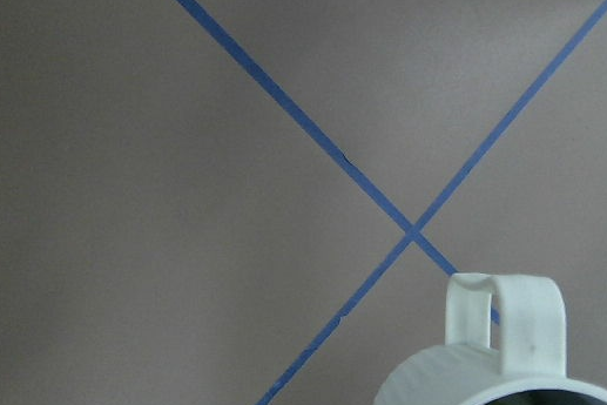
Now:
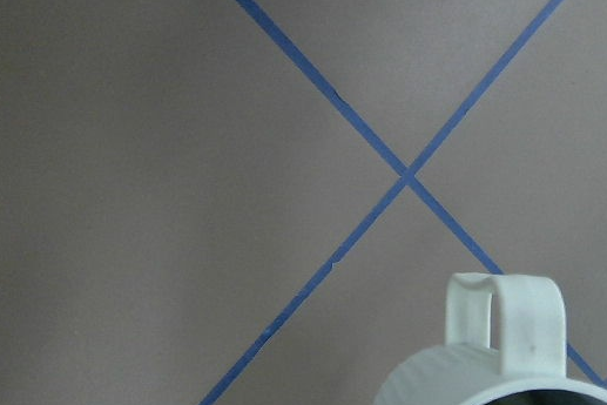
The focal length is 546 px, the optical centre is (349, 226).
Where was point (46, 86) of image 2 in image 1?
[71, 160]
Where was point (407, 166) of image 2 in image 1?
[413, 223]
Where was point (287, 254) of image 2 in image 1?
[296, 310]
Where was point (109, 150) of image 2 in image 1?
[129, 218]
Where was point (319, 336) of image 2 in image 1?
[328, 387]
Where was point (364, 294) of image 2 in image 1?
[371, 346]
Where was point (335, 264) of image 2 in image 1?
[343, 318]
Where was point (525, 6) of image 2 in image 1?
[526, 69]
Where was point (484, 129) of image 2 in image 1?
[487, 186]
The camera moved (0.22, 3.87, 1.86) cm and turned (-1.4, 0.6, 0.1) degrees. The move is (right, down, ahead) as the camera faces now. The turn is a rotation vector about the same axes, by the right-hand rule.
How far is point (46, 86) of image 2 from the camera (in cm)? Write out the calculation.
Match in image 1: (71, 160)
Lens distortion: small
Without the rotation = (71, 160) rotated by (1.4, -0.6, -0.1) degrees = (63, 147)
Shift in y = 147 - 86 = 61 px
Pixels from centre = 147 - 226 = -79 px
Depth = (focal length × move down - pixels from centre × move ahead) / shift = (546 × 3.87 - (-79) × 1.86) / 61 = (2113.02 - (-146.94)) / 61 = 2259.96 / 61 = 37.0 cm
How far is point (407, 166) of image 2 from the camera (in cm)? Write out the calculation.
Match in image 1: (413, 223)
Lens distortion: small
Without the rotation = (413, 223) rotated by (1.4, -0.6, -0.1) degrees = (407, 210)
Shift in y = 210 - 166 = 44 px
Pixels from centre = 210 - 226 = -16 px
Depth = (focal length × move down - pixels from centre × move ahead) / shift = (546 × 3.87 - (-16) × 1.86) / 44 = (2113.02 - (-29.76)) / 44 = 2142.78 / 44 = 48.7 cm
